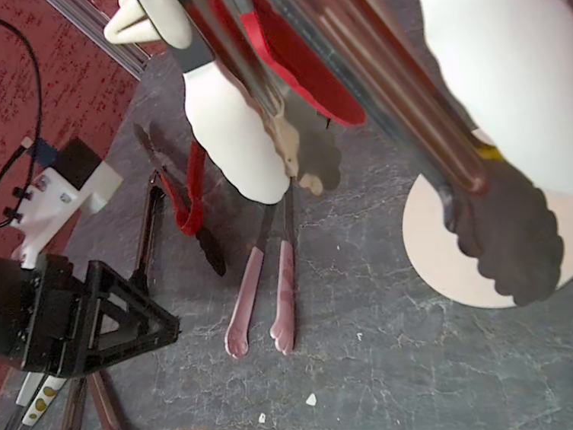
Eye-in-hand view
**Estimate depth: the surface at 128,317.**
Roughly 34.7 cm.

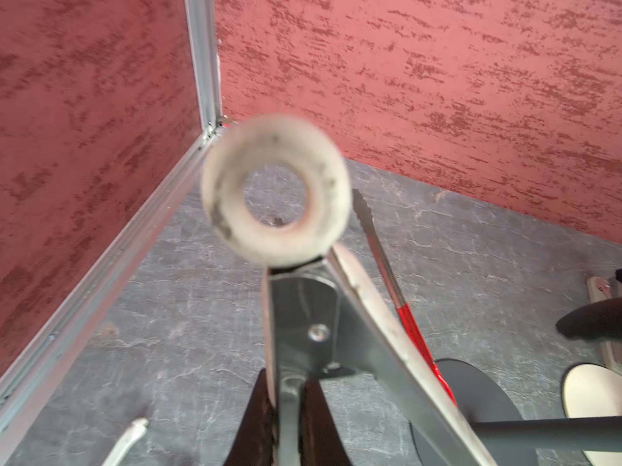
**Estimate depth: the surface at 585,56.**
Roughly 36.1 cm.

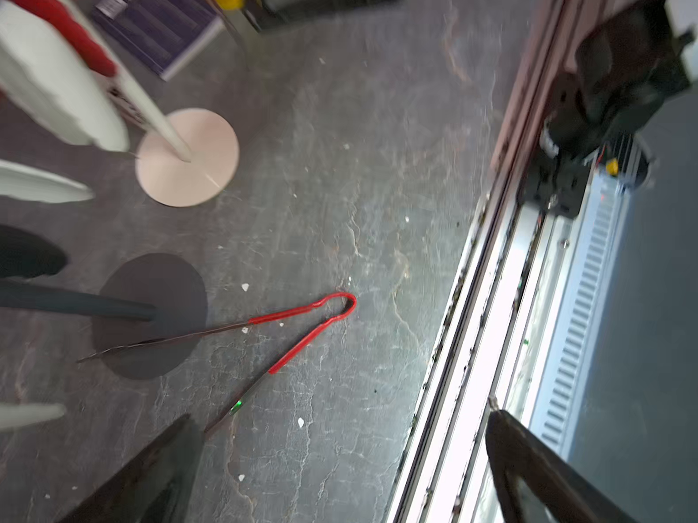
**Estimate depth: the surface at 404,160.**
Roughly 39.7 cm.

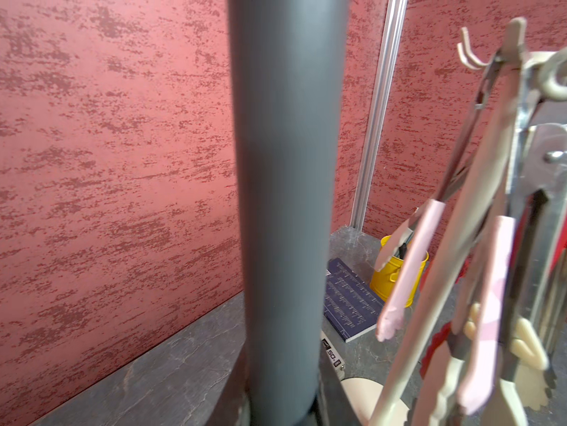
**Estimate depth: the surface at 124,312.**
Roughly 36.4 cm.

